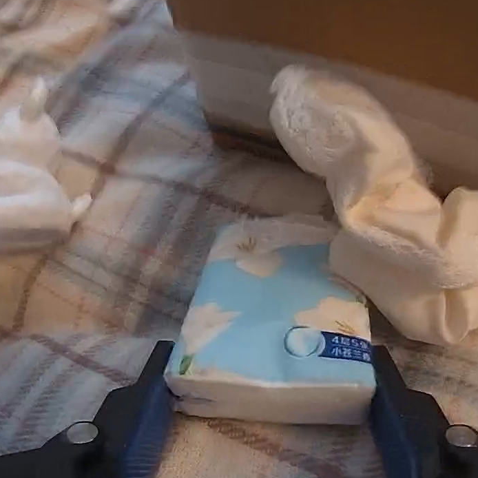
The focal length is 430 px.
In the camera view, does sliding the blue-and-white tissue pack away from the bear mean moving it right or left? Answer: right
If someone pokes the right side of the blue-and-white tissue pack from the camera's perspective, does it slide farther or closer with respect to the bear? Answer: closer
